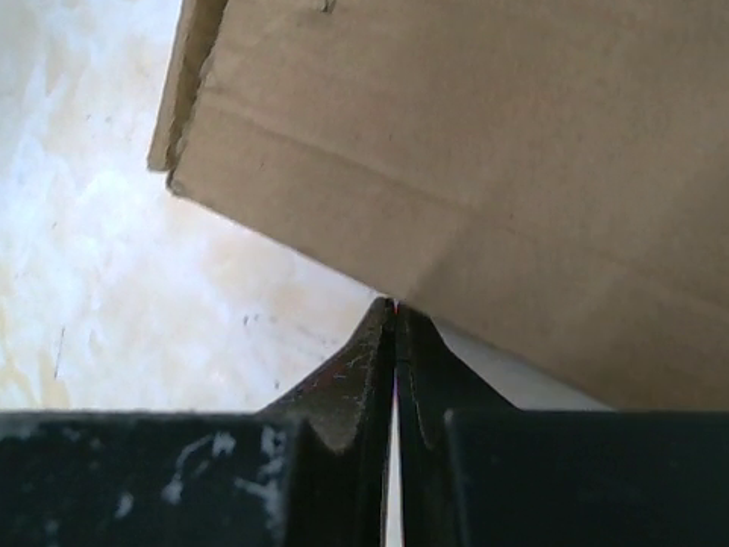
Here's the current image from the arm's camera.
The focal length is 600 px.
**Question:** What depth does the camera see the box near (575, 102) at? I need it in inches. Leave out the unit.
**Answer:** 4.6

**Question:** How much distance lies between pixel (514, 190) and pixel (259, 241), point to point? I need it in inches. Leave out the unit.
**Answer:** 3.3

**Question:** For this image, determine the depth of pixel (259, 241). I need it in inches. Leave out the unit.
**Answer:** 6.9

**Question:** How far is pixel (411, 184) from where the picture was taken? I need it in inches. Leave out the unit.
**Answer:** 5.0

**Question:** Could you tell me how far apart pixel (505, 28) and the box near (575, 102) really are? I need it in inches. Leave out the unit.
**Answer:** 0.9

